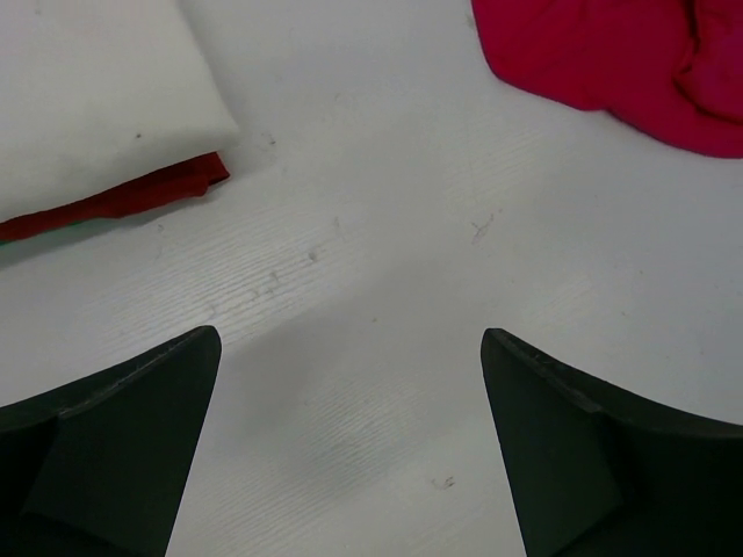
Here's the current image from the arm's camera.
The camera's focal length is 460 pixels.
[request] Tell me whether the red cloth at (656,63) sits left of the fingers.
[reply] no
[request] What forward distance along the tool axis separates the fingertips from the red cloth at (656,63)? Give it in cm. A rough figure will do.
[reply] 31cm ahead.
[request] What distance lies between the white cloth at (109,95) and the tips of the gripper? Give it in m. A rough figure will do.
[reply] 0.18m away.
